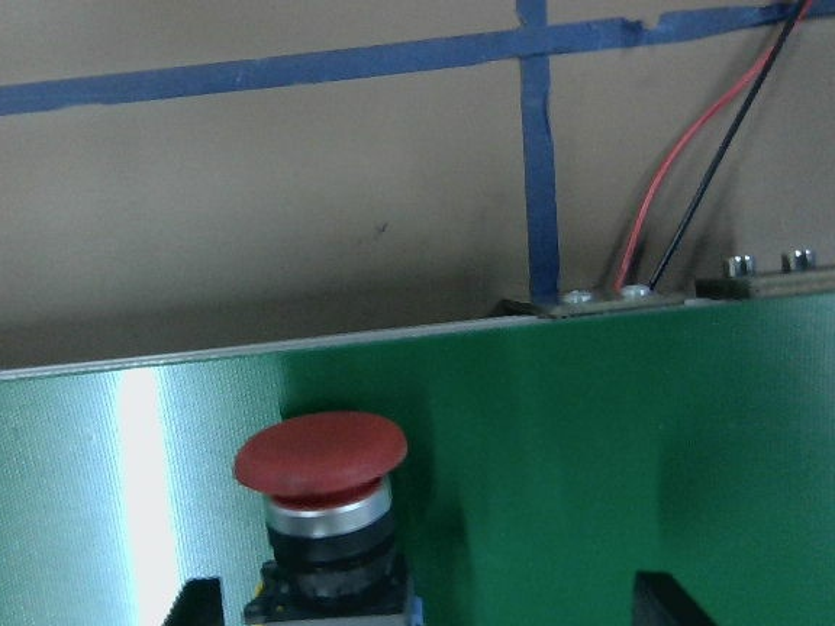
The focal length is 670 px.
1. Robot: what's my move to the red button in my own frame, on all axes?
2.4 cm to the left, then 3.5 cm up, then 0.9 cm back
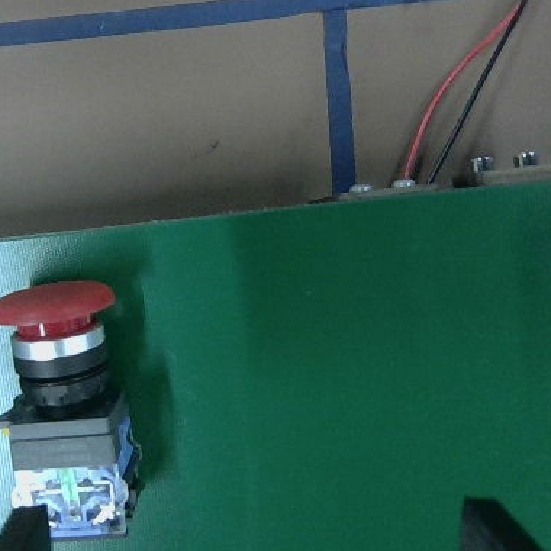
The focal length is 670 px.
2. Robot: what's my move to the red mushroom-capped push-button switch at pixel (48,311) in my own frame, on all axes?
6.0 cm to the left, then 4.1 cm up, then 5.4 cm forward
